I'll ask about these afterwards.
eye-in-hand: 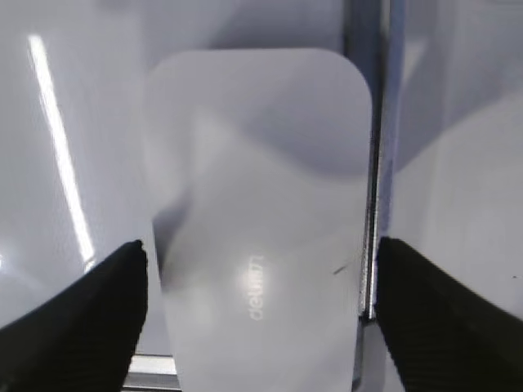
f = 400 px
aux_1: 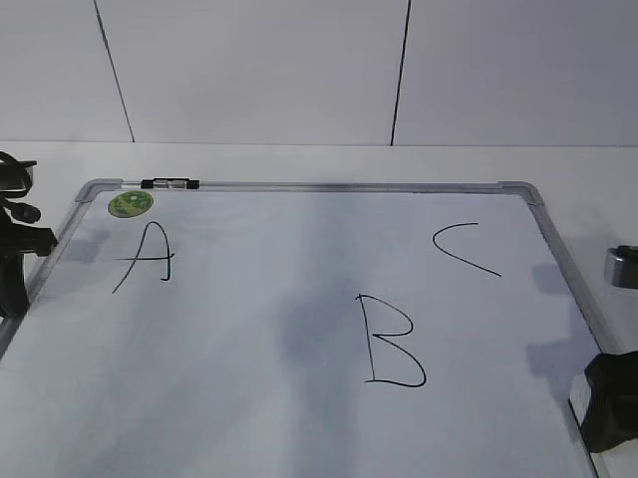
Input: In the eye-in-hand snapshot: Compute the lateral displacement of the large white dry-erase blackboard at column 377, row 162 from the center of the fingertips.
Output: Around 0.039 m to the right.
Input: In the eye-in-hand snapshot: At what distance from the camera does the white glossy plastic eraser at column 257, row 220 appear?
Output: Maybe 0.111 m.
